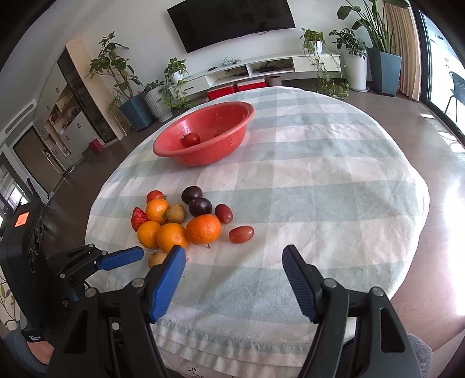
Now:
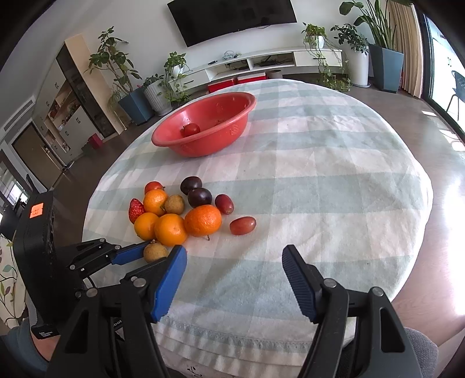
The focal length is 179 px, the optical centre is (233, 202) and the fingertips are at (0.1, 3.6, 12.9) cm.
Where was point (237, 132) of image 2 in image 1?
[236, 142]
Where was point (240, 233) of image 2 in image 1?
[239, 241]
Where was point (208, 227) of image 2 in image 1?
[208, 236]
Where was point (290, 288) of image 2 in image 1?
[286, 292]
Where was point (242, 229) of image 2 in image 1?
[240, 238]
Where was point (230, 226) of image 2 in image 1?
[229, 235]
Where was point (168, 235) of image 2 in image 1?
[170, 243]
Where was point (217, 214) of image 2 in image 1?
[217, 223]
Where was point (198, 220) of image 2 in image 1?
[199, 229]
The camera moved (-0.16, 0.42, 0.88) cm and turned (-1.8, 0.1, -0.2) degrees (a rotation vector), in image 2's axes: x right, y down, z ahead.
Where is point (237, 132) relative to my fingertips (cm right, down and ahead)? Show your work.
In image 1: (236, 142)
Lens distortion: small
With the camera's turn undone = (236, 142) rotated by (1.8, -0.1, 0.2) degrees = (236, 136)
Disparity in y = 136 - 132 = 4 px, too small to triangulate
Depth: about 26.3 cm
Right of the camera: about 0.6 cm
Down from the camera: about -10.9 cm
From the fingertips = (right, down, depth) - fingertips = (0.6, -10.9, 26.3) - (0.1, 3.6, 12.9) = (0.5, -14.5, 13.4) cm
Between the fingers? no
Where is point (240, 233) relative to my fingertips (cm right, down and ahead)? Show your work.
In image 1: (239, 241)
Lens distortion: small
With the camera's turn undone = (239, 241) rotated by (1.8, -0.1, 0.2) degrees = (239, 235)
Disparity in y = 235 - 233 = 2 px, too small to triangulate
Depth: about 17.9 cm
Right of the camera = (x - centre x) * depth / focal length = (240 - 233) * 17.9 / 179 = 0.7 cm
Down from the camera = (y - centre y) * depth / focal length = (233 - 202) * 17.9 / 179 = 3.1 cm
From the fingertips = (right, down, depth) - fingertips = (0.7, 3.1, 17.9) - (0.1, 3.6, 12.9) = (0.6, -0.5, 5.0) cm
Between the fingers? no
